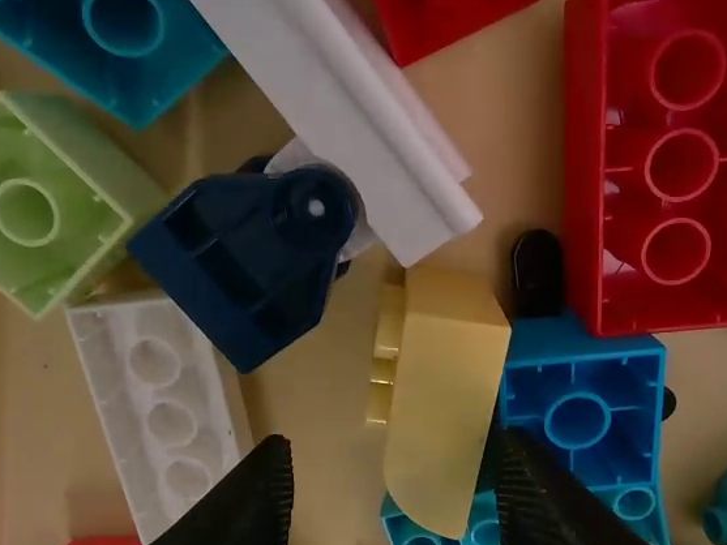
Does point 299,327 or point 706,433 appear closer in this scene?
point 299,327

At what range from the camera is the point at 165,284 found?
9.5cm

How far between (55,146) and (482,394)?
0.09 meters

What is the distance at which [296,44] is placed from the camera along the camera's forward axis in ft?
0.25

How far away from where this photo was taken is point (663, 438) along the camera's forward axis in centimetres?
13.5

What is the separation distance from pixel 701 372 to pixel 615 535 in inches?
3.67

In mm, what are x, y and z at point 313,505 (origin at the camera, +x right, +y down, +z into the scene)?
(-15, 69, 150)

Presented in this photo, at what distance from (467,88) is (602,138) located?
1.33 inches

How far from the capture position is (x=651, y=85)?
0.288 feet

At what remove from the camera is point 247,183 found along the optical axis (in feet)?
0.29

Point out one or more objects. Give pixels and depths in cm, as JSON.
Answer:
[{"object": "pale yellow sloped brick", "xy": [450, 380], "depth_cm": 10.0}, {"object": "blue brick", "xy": [580, 415], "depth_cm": 10.9}, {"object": "white bar", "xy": [338, 102], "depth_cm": 7.9}]

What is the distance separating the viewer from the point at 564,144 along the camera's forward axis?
11.4 centimetres

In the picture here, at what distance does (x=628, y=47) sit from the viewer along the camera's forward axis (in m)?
0.09

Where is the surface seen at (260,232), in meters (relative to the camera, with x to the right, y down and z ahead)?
(-0.018, -0.007, 0.091)

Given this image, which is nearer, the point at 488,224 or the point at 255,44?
the point at 255,44

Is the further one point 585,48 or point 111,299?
point 111,299

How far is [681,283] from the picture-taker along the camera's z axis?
108 mm

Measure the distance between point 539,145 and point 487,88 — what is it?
0.02m
